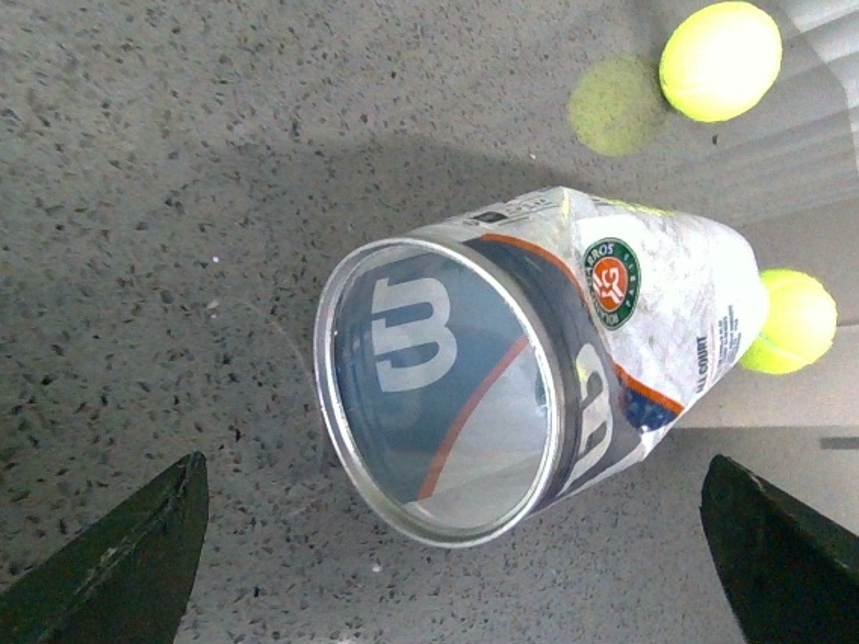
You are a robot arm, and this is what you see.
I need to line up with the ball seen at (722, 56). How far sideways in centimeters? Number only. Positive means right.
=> 18.3
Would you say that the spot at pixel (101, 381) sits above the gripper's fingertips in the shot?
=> yes
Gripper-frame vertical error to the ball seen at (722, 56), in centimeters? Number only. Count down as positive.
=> -4.5
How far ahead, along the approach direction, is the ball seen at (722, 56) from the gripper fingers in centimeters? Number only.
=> 31.1
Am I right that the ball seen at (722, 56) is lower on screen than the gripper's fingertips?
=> no
